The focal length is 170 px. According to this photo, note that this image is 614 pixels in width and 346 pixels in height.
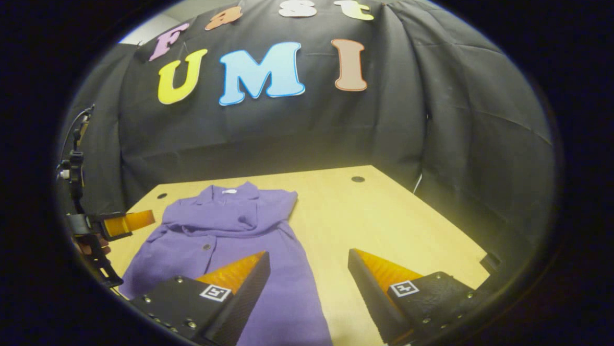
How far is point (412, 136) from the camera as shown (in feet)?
2.20

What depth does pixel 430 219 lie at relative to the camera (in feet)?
1.17

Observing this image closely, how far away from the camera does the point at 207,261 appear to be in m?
0.25

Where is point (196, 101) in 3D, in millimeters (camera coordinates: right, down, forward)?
(-487, -363, 560)

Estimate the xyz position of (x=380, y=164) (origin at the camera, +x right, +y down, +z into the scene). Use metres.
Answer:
(0.361, -0.049, 0.764)

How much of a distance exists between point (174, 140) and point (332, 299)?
892mm

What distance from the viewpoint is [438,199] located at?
1.975ft

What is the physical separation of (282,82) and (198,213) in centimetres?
59.9

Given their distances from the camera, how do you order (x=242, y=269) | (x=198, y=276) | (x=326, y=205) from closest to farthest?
(x=242, y=269)
(x=198, y=276)
(x=326, y=205)

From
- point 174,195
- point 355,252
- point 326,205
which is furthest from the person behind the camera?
point 174,195

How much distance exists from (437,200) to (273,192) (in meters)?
0.74

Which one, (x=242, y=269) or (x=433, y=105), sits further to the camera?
(x=433, y=105)

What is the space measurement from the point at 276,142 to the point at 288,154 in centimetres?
8.2

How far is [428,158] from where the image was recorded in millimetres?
661

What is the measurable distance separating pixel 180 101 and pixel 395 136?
1.03 metres

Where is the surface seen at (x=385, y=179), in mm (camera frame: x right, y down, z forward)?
(315, 28, 620)

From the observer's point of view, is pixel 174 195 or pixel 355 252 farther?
pixel 174 195

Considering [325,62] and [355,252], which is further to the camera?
[325,62]

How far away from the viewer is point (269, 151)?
0.69 metres

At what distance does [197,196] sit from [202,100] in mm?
465

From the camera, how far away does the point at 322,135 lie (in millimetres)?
697

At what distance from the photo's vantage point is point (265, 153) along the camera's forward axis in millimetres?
689

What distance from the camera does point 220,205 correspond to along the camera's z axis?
45.3cm
